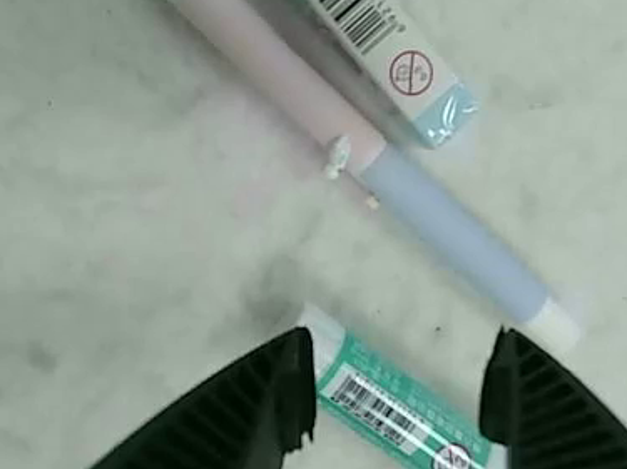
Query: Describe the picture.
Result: Black gripper fingers reach toward a green tube with a barcode label, with a pink-and-lilac pen-like object and a small wrapped item with a blue end lying on a pale mottled surface.
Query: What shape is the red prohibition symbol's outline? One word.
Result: Circle
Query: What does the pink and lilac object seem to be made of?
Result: Smooth plastic
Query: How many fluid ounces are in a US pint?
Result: There are 16 US fluid ounces in a US pint.
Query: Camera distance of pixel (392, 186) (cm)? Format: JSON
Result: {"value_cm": 18.5}
